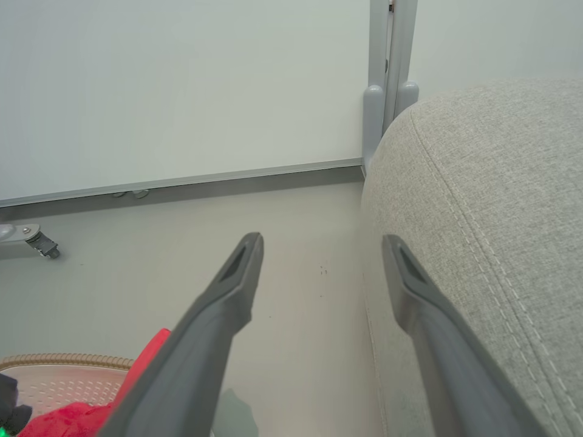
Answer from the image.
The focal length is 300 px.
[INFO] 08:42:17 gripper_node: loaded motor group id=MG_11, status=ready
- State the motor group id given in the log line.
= The motor group id is MG_11.
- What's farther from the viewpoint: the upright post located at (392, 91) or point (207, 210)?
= point (207, 210)
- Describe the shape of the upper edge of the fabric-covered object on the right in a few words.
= Rounded, curving downward to the left
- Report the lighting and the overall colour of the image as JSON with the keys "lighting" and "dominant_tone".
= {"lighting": "soft and even", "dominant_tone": "pale grey"}
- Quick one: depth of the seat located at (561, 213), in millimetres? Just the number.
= 138
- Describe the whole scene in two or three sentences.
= Two grey gripper fingers reach over a plain pale floor, with a grey fabric-covered piece of furniture on the right. Large white panels with grey frames stand at the back, and part of a caster-wheeled leg shows at the left. In the lower left corner is a pinkish basket-like container with something bright red in and over it.
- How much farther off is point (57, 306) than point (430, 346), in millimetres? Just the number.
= 511
